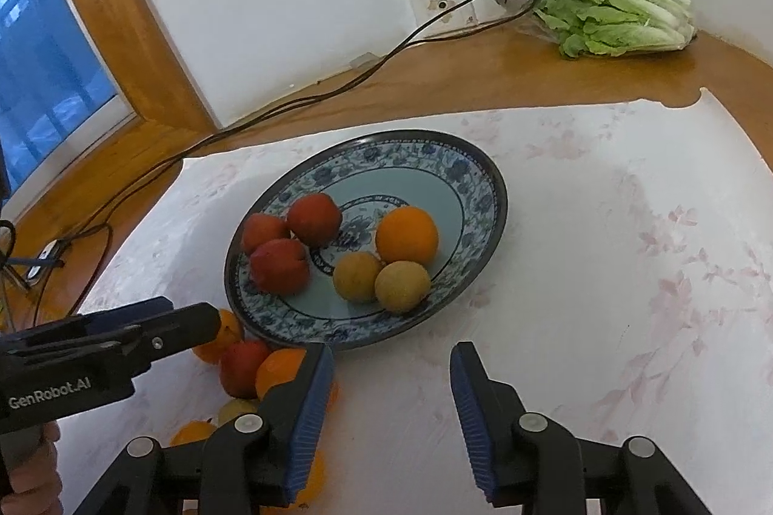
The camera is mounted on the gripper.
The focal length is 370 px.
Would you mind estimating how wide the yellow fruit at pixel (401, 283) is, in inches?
~1.0 in.
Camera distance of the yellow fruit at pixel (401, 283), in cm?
~16.1 cm.
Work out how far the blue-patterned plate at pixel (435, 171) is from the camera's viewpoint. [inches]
~9.4 in.
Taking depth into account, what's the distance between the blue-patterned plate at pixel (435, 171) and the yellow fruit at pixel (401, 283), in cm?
~10.5 cm.
